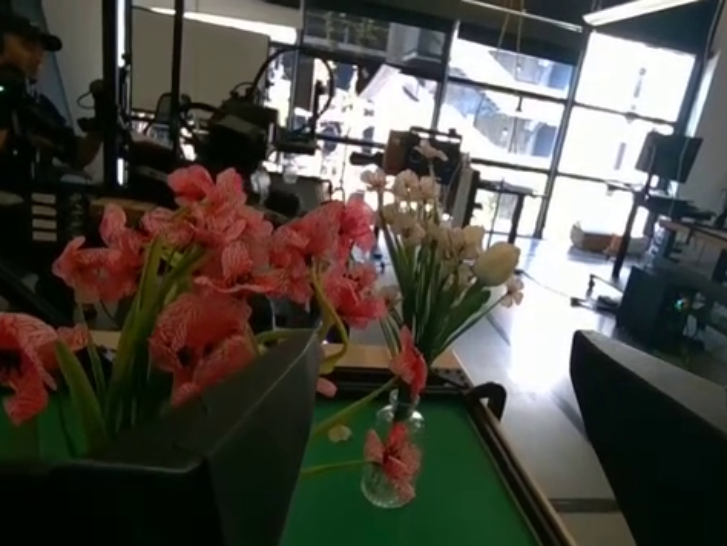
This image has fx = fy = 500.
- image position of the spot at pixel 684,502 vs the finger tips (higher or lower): lower
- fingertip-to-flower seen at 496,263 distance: 0.351 m
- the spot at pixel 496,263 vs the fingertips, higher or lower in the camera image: higher
